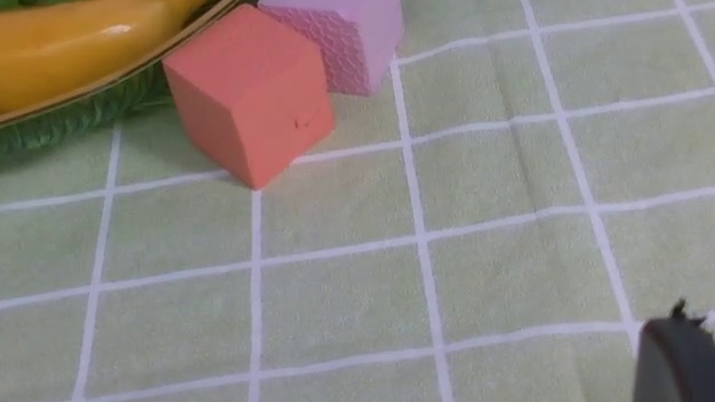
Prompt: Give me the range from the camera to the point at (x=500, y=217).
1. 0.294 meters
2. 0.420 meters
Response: 1

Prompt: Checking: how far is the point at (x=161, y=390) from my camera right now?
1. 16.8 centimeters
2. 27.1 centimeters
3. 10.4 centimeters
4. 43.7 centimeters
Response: 2

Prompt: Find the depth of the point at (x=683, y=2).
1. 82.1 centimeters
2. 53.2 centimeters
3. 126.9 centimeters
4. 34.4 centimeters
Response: 4

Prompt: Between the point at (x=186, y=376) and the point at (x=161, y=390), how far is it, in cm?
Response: 0.7 centimeters

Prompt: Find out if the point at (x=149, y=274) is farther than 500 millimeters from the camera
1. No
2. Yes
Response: 1

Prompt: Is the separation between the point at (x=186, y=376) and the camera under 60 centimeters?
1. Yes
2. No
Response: 1

